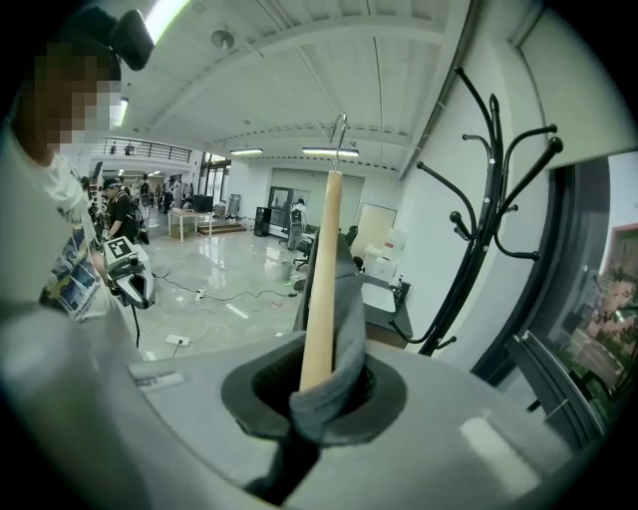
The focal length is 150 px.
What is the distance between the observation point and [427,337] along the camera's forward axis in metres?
0.336

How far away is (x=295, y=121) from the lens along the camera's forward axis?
7.148 feet

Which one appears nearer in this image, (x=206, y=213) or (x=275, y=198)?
(x=206, y=213)

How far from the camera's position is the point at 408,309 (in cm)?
103.2

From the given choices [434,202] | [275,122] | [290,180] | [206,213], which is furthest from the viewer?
[290,180]

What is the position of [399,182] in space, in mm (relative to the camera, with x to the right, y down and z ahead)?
(2160, -1981, 3636)

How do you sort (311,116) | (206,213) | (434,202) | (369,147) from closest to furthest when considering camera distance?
(434,202) → (311,116) → (369,147) → (206,213)

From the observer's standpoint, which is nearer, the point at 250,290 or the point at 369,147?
the point at 250,290

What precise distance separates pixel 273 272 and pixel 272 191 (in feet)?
11.053

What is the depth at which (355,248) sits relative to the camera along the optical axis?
403.3cm

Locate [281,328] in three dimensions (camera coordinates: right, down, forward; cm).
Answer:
(-43.4, 81.8, 153.4)

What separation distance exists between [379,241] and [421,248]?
2737 mm

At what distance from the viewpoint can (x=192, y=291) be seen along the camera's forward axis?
1.630m

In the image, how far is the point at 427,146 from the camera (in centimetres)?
159.8

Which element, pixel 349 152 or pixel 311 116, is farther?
pixel 349 152

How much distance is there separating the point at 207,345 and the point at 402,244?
97.38 inches

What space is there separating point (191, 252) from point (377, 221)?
4452 millimetres

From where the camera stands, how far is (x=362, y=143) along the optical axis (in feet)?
8.708

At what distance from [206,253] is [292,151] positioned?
3.498 meters

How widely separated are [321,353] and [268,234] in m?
5.479

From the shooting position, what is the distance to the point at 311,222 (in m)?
4.716

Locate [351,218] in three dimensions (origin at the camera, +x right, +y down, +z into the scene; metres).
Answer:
(0.888, -1.044, 4.252)

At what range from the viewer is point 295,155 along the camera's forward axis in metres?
4.073
